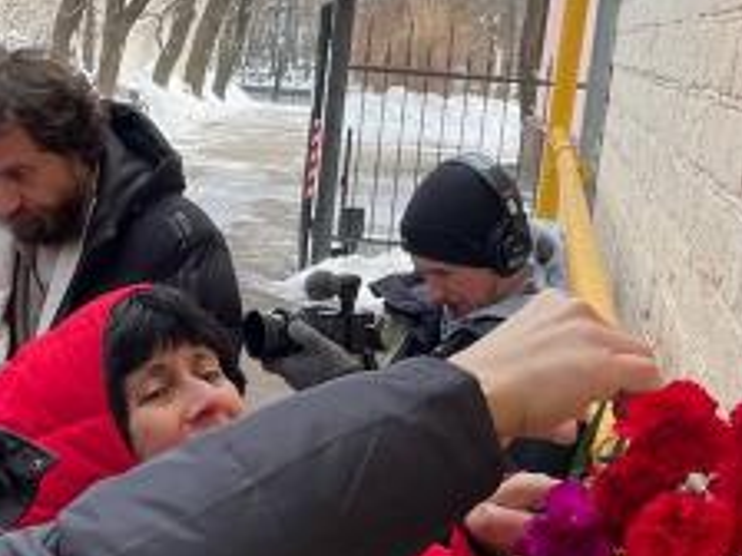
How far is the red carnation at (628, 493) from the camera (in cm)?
122.7
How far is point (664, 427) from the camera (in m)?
1.220
